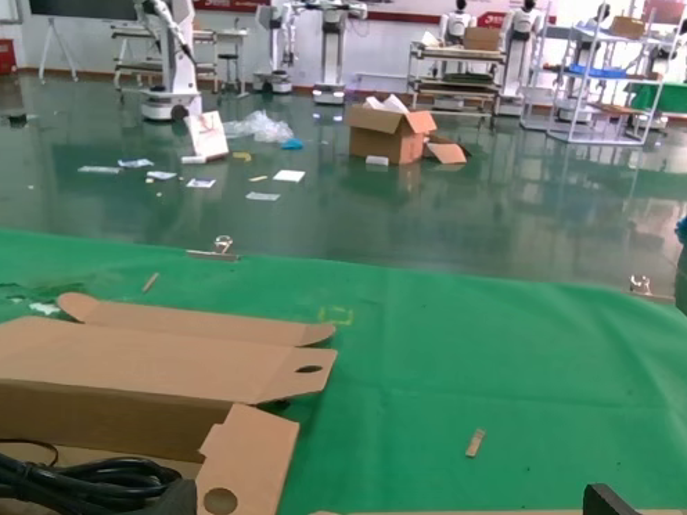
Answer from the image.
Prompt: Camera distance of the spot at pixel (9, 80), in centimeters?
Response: Roughly 582.8cm.

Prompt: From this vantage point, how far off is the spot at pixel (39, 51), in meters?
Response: Somewhere near 5.924m.

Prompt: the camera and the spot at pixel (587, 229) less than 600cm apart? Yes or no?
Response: yes

